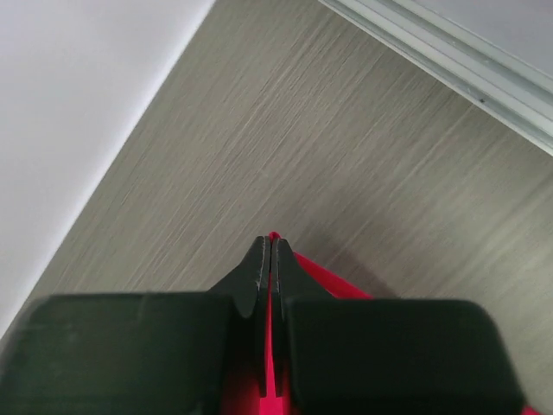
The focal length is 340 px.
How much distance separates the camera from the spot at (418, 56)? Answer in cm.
32.1cm
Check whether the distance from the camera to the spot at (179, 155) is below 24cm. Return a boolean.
false
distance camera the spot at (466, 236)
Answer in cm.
29.2cm
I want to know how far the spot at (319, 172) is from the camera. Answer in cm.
35.6cm
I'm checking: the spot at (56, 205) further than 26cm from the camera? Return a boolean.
true
